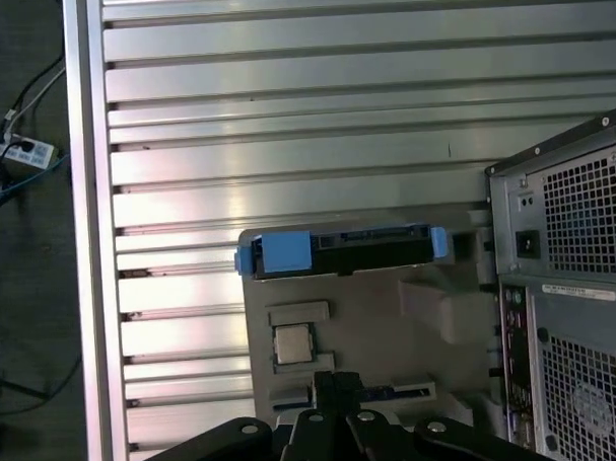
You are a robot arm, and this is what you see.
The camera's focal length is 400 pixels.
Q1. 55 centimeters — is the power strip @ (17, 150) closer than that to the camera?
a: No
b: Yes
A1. a

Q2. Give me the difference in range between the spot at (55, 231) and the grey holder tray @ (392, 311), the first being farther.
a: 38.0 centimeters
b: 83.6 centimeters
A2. b

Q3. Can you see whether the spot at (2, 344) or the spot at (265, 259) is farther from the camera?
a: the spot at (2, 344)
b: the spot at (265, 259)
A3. a

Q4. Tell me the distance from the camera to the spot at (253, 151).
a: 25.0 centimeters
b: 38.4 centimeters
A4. b

